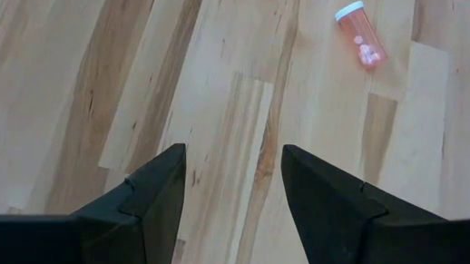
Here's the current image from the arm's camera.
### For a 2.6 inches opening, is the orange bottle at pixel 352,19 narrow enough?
Yes.

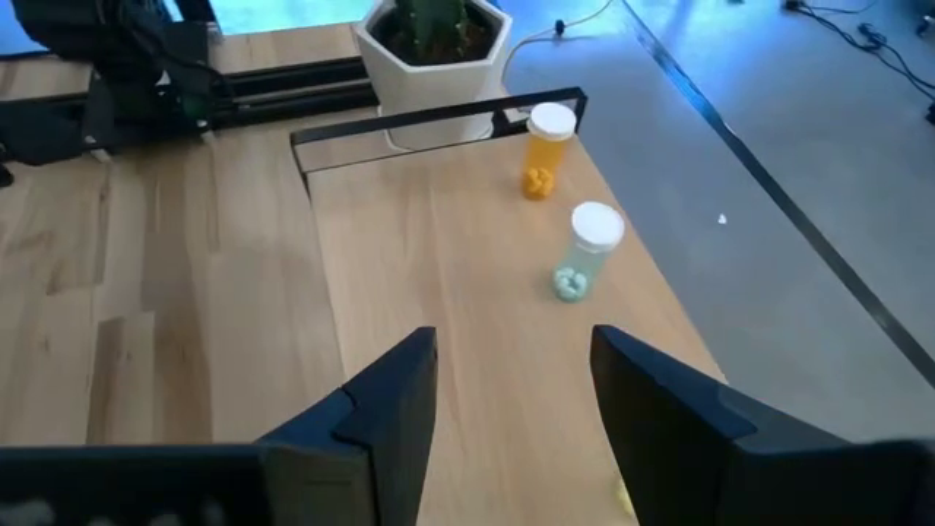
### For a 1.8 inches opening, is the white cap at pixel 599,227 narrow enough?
Yes.

